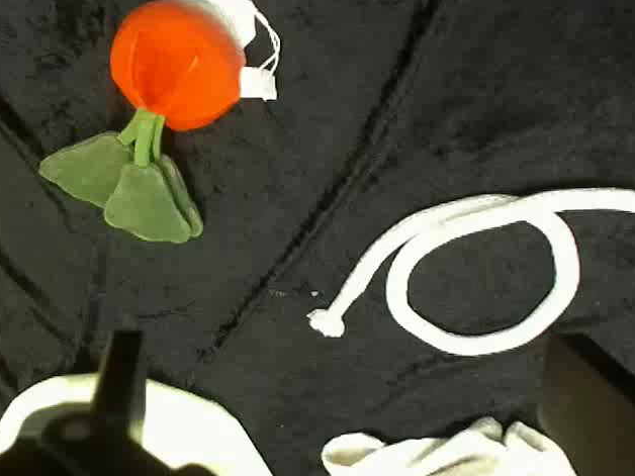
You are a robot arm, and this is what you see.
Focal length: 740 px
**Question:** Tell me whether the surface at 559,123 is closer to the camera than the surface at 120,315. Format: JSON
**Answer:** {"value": true}

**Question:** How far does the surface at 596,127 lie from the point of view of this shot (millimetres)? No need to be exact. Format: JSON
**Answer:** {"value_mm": 497}

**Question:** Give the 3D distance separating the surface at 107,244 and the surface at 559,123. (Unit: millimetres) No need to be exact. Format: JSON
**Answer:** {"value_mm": 333}

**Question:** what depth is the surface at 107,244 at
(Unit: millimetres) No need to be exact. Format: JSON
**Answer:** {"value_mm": 571}

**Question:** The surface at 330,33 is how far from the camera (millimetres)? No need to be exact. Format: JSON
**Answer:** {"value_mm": 482}

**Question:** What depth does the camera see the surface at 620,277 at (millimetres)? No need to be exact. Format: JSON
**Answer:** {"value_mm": 543}

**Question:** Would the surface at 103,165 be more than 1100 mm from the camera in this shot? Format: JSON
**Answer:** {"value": false}

